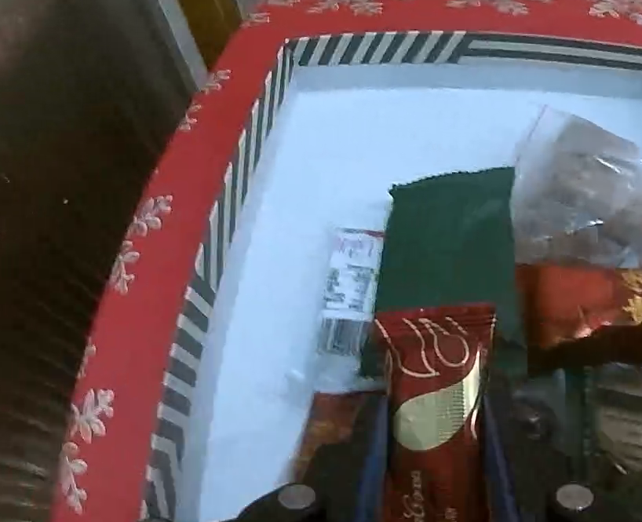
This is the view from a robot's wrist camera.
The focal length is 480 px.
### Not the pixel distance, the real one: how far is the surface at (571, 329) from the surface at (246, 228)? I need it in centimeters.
14 cm

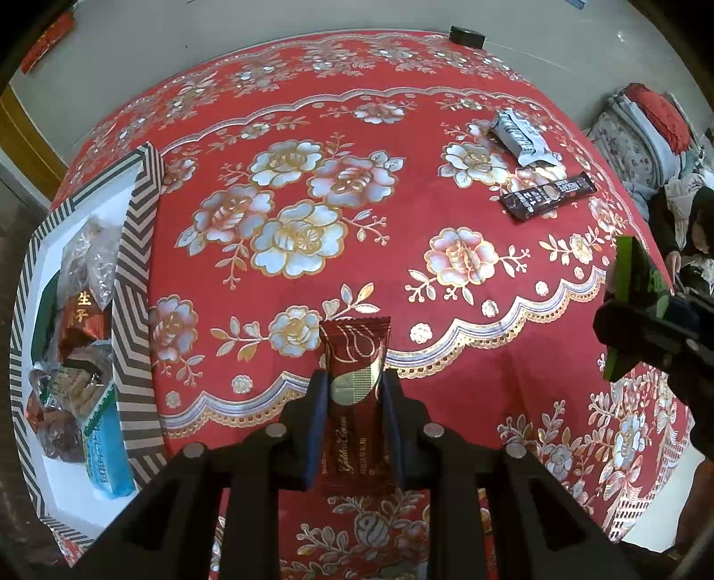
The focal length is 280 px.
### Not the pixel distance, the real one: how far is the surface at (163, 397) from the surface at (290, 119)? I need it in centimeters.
25 cm

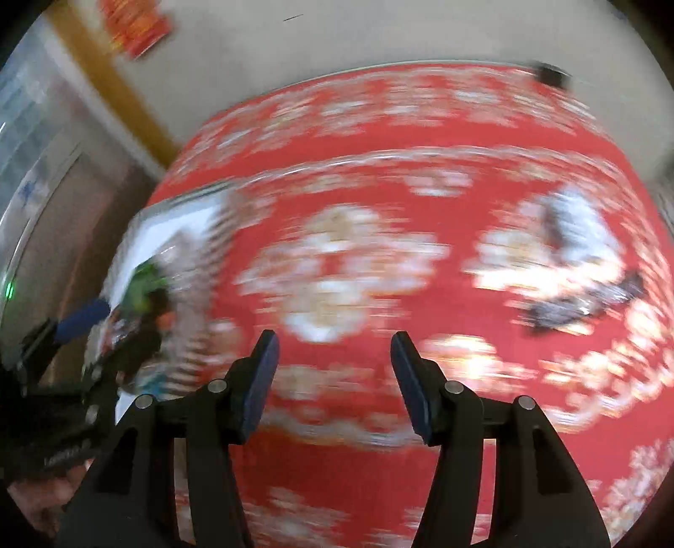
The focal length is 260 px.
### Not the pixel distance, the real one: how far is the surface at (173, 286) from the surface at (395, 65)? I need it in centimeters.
54 cm

